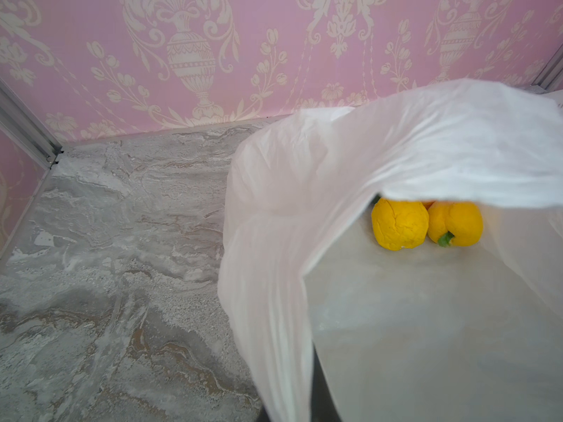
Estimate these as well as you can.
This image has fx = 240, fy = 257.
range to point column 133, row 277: 13.1 inches
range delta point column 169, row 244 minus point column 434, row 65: -6.2 inches
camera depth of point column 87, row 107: 19.0 inches
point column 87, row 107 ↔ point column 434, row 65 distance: 29.0 inches
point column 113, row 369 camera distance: 10.8 inches
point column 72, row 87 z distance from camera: 17.9 inches
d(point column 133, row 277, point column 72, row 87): 14.3 inches
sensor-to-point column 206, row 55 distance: 17.3 inches
